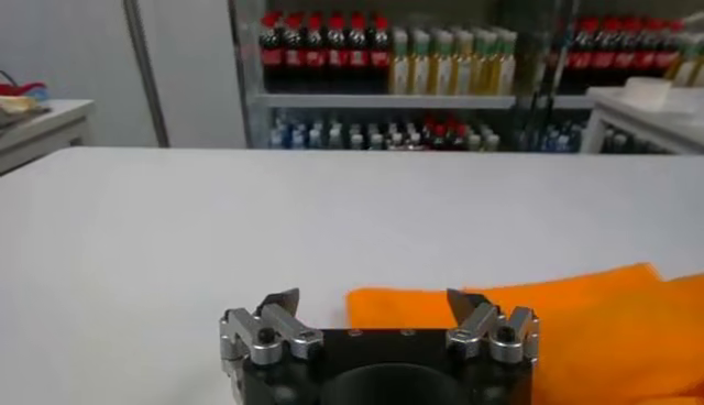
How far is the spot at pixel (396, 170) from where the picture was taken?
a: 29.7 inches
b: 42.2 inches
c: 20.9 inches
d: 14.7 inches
c

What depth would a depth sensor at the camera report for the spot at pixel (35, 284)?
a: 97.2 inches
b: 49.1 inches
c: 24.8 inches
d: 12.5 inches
d

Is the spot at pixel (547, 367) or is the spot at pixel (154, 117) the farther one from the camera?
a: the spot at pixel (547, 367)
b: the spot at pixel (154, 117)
b

